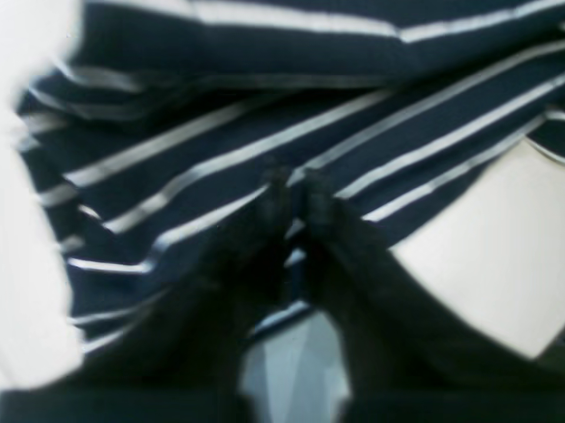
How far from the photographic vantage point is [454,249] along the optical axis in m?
0.202

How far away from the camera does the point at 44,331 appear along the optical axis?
170 mm

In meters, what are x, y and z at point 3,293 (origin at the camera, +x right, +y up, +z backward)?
(-0.145, -0.043, -0.172)

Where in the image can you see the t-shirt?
(327, 106)

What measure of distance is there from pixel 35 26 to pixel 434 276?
290mm

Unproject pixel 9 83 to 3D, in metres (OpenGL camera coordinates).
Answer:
(-0.157, 0.074, -0.191)

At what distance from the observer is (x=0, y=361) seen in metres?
0.165

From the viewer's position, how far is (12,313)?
0.170 metres

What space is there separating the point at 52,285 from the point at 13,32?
0.153 meters

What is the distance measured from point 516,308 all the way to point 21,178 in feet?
1.021

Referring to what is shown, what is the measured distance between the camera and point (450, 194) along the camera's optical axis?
200 mm

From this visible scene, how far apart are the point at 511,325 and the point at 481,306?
0.99 inches

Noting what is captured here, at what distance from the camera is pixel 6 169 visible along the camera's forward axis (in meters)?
0.182

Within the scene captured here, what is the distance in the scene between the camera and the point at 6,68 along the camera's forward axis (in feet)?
0.631

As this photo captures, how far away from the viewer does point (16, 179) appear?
18.2 centimetres
